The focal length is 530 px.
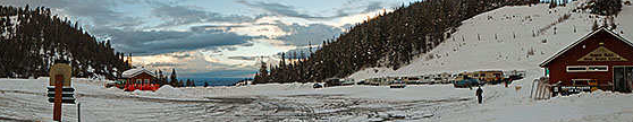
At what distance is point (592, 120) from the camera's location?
16.0m

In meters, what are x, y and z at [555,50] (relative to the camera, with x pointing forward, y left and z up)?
(65.82, -28.01, 1.30)

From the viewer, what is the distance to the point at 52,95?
14669 mm

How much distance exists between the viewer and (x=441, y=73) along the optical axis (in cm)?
6427

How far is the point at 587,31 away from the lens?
240ft

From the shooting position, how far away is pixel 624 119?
15.4 meters

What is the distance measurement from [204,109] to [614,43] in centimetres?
2211

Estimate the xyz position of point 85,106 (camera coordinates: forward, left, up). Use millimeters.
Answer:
(28958, 13234, -2626)

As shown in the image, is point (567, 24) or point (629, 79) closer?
point (629, 79)

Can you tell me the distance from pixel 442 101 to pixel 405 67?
46417 mm

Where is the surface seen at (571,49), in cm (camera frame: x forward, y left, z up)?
(2951, -1336, 64)

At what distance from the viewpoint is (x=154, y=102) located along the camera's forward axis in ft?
114

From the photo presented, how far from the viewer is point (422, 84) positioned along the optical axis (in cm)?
5704

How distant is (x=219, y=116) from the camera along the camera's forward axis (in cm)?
2541

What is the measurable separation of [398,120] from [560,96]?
830cm

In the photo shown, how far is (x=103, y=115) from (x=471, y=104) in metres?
19.9

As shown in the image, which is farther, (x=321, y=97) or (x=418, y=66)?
(x=418, y=66)

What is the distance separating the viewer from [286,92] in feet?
181

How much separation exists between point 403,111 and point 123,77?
3746 cm

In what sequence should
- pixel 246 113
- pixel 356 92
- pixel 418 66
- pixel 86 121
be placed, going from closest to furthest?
pixel 86 121 < pixel 246 113 < pixel 356 92 < pixel 418 66

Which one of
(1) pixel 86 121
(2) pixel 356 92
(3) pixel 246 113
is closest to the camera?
(1) pixel 86 121

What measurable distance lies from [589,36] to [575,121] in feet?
47.9

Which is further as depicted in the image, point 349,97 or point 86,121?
point 349,97
